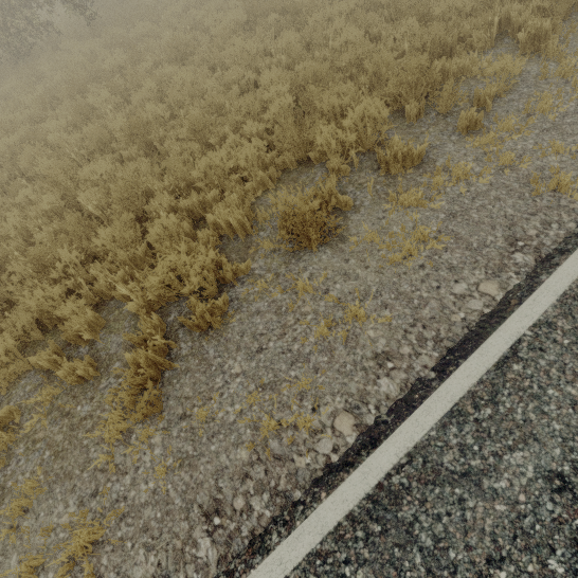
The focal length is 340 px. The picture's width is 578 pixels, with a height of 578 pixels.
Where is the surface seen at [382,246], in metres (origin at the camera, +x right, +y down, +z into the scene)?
(1.10, -0.50, 4.01)

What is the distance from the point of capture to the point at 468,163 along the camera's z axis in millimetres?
4344

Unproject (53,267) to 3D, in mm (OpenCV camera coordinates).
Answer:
(-3500, -316, 4997)

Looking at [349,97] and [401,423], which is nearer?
[401,423]

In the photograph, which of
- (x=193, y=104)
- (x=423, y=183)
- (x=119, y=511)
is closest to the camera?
(x=119, y=511)

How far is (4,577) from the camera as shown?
9.30 feet

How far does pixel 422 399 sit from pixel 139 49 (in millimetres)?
12771

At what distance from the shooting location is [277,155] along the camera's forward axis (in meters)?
5.87

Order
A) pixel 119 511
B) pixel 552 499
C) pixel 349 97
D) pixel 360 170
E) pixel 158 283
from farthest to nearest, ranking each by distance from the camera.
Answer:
pixel 349 97 → pixel 360 170 → pixel 158 283 → pixel 119 511 → pixel 552 499

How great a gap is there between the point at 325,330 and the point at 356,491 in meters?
1.44

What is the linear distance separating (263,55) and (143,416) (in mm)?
8518

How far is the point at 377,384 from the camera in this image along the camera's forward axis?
3080 millimetres

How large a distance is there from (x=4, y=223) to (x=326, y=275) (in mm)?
5663

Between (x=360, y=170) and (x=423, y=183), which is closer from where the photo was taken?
(x=423, y=183)

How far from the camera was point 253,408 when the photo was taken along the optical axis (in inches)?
127

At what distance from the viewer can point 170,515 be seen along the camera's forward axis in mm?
2841

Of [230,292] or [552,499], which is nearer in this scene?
[552,499]

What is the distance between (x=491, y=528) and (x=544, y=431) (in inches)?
31.2

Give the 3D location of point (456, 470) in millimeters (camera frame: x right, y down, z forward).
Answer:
(1210, 1314, 2438)

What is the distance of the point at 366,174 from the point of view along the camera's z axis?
16.2ft

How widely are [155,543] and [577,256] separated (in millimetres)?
4557

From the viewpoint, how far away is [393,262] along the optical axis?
3864mm

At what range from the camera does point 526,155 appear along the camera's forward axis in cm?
442
